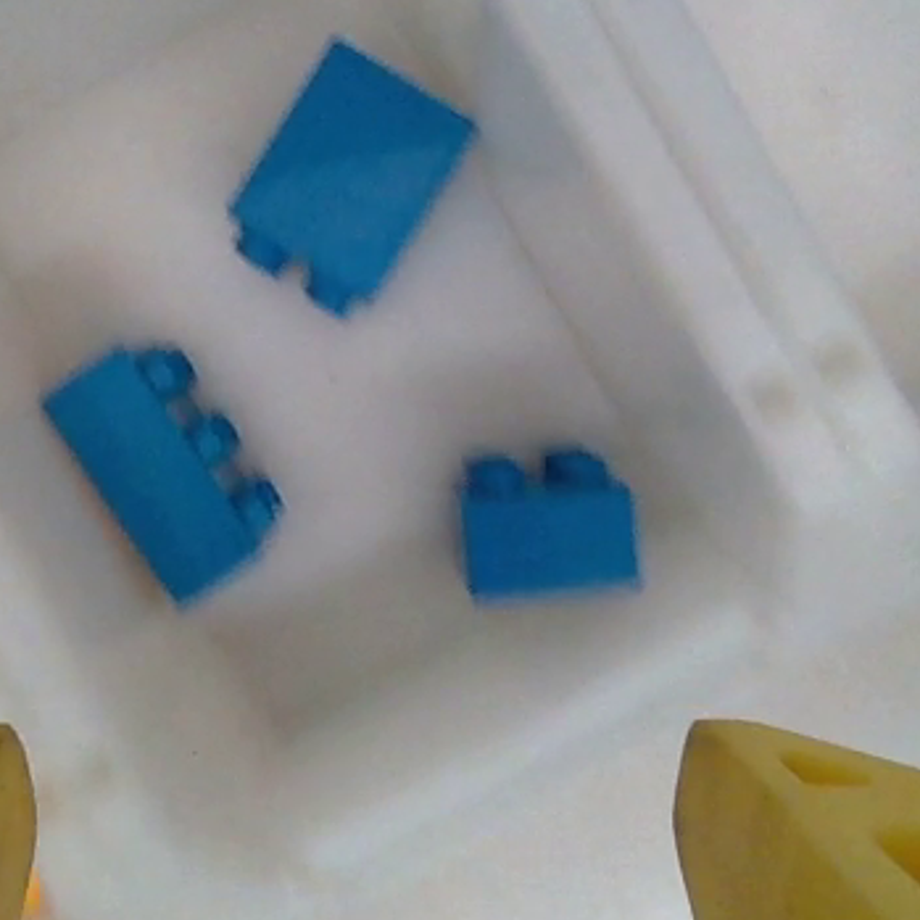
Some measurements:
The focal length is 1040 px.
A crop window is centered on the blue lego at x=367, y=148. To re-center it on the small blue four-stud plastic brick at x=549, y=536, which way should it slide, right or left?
right

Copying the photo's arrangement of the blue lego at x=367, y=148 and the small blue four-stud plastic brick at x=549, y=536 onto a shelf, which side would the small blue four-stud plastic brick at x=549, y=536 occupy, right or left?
right

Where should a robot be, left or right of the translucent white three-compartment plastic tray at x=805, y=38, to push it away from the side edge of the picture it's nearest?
right

